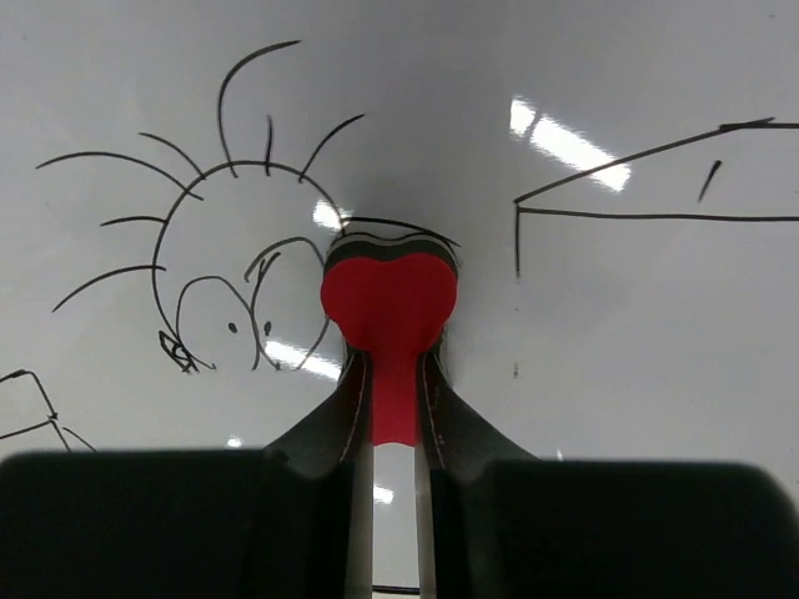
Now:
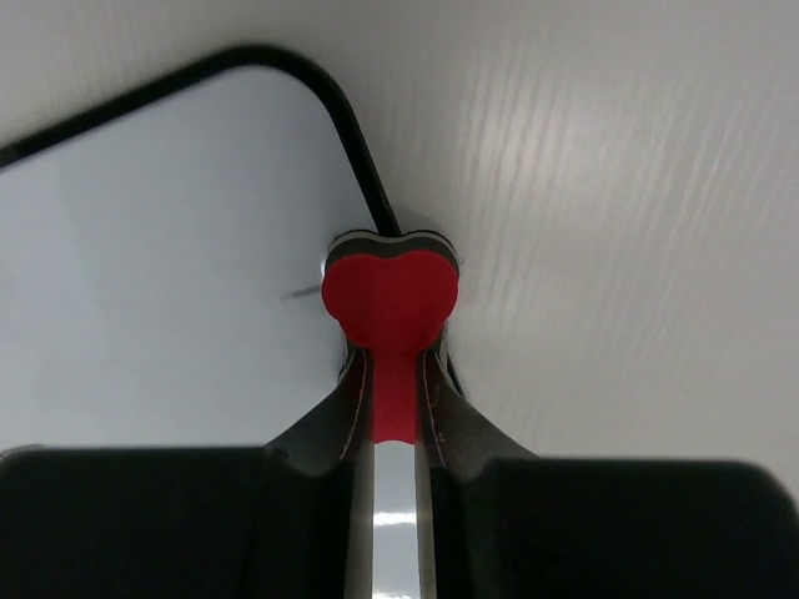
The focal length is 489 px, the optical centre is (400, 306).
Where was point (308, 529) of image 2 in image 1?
on the gripper
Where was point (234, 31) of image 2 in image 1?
out of view
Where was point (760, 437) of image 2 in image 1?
out of view
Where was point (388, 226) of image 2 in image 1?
moved
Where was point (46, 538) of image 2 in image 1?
on the gripper
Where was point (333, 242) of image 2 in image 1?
moved
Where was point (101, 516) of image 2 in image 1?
on the gripper
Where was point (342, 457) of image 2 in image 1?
on the gripper
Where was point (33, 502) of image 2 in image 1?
on the gripper
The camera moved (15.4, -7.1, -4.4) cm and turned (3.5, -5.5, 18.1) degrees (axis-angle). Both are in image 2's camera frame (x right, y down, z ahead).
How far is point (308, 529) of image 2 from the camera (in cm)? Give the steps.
Match in image 1: it moves with the camera, so can't triangulate
Depth ≈ 5.2 cm
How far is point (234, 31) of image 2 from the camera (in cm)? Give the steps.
Match in image 1: out of view, so can't triangulate
Depth ≈ 12.1 cm
